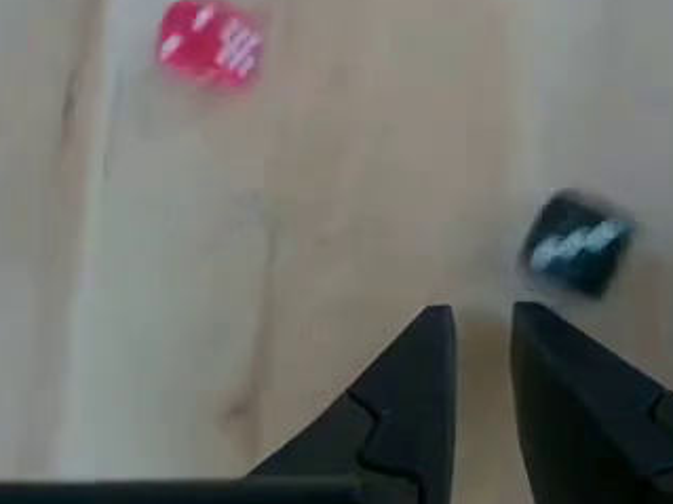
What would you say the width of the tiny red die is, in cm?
1.9 cm
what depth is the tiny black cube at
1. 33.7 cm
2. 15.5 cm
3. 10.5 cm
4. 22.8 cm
3
